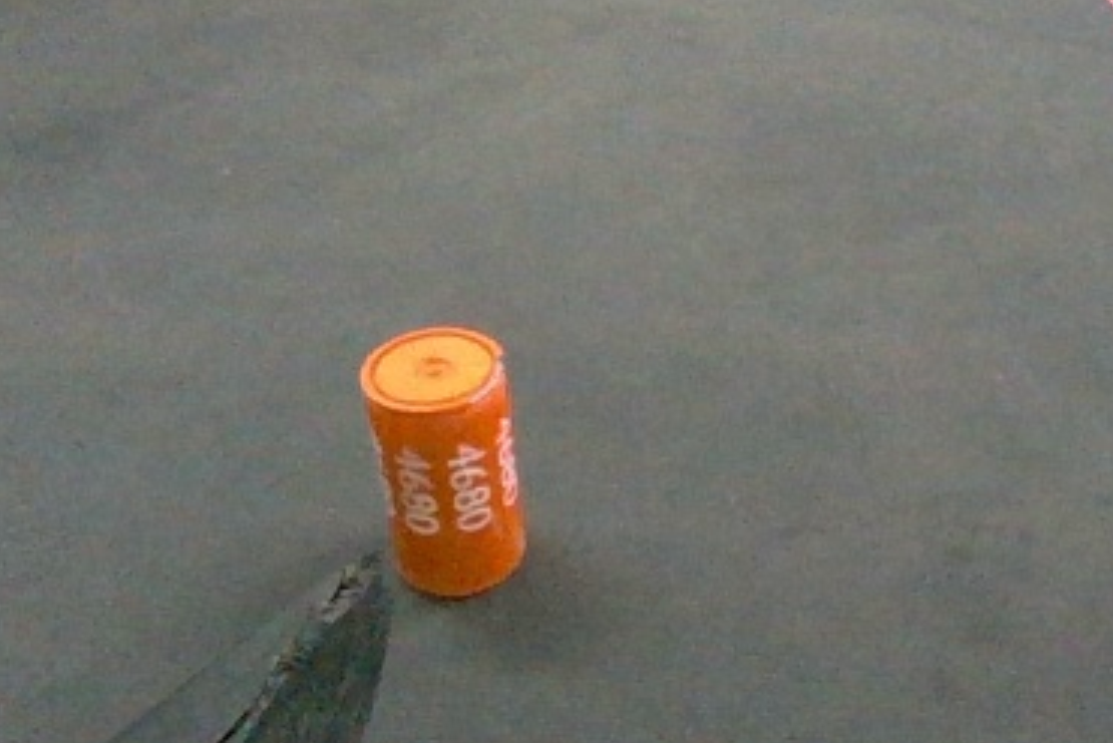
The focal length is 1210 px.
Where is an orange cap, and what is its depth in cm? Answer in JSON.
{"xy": [443, 458], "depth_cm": 37.8}
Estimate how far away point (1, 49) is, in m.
0.906
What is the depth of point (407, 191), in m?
0.704
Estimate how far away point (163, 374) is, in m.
0.528
